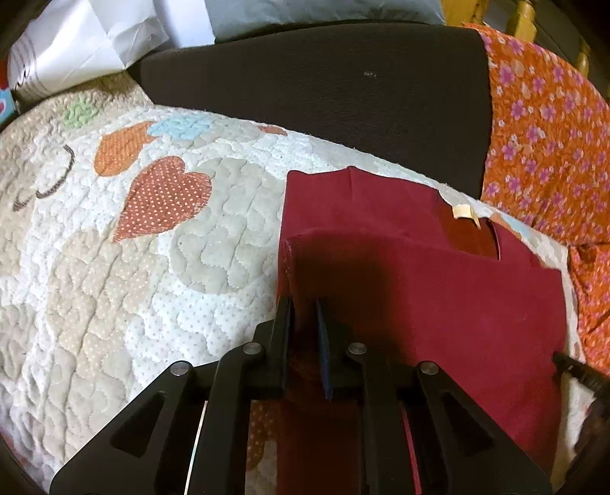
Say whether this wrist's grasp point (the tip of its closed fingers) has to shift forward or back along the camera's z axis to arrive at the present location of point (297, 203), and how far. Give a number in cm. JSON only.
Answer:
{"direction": "forward", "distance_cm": 3.4}

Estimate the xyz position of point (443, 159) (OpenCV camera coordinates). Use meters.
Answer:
(0.215, -0.138, 0.292)

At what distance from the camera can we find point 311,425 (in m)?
0.10

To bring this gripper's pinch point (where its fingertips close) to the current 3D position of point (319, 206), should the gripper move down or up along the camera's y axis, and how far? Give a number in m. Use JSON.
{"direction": "up", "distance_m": 0.067}

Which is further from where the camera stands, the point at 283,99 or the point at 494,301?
the point at 283,99

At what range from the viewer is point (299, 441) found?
0.10 m

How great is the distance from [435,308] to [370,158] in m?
0.22

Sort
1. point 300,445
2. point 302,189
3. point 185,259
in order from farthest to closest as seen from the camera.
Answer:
point 302,189 → point 185,259 → point 300,445

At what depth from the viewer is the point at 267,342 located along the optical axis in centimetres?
8.5

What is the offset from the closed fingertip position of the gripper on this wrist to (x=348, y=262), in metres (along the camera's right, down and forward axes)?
(0.027, -0.028, 0.002)

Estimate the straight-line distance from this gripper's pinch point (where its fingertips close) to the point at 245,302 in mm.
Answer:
38

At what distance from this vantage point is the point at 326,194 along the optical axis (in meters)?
0.18

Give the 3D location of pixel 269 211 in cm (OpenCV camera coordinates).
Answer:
(-2.6, -3.1, 18.5)

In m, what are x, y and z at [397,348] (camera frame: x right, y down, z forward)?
(0.055, 0.057, 0.121)

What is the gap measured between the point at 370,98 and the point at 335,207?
0.20 meters

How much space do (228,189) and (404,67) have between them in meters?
0.27

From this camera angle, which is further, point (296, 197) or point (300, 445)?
point (296, 197)

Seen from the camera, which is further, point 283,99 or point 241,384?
point 283,99

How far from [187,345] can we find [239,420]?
0.292 ft

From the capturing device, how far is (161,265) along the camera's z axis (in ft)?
0.47

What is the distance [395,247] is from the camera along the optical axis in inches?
5.44

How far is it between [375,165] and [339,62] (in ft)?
0.50

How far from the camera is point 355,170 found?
7.89 inches

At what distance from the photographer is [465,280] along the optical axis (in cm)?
14.7

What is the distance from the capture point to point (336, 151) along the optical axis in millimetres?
267

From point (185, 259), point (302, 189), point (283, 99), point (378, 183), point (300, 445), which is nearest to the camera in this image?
point (300, 445)

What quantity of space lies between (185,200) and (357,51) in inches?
10.84
